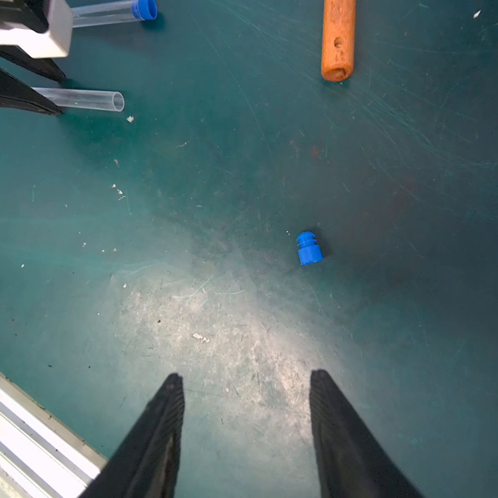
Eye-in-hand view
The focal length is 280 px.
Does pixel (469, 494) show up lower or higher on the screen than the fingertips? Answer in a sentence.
In the photo, pixel (469, 494) appears lower than the fingertips.
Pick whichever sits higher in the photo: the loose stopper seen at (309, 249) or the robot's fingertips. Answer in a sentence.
In the photo, the loose stopper seen at (309, 249) appears higher than the robot's fingertips.
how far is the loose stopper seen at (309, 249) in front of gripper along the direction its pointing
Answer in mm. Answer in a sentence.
The loose stopper seen at (309, 249) lies ahead of the gripper tips, along the gripper axis, by 106 millimetres.
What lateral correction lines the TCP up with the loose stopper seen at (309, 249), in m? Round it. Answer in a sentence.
Compared with the fingertips, the loose stopper seen at (309, 249) sits off to the side by 0.05 metres to the right.
